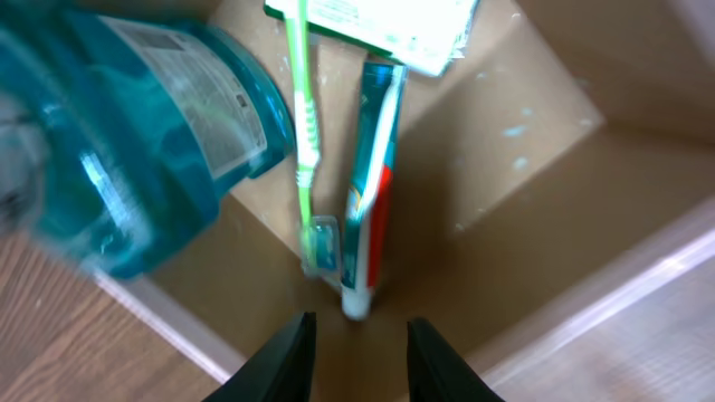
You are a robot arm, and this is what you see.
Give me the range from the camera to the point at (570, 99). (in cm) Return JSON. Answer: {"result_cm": 18.7}
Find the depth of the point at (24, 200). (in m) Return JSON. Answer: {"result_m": 0.070}
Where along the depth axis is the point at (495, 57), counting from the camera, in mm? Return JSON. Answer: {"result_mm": 183}
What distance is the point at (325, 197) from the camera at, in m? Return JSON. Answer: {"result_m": 0.214}
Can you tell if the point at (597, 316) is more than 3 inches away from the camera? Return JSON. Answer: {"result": true}
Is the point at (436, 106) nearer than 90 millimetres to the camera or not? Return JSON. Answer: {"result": false}
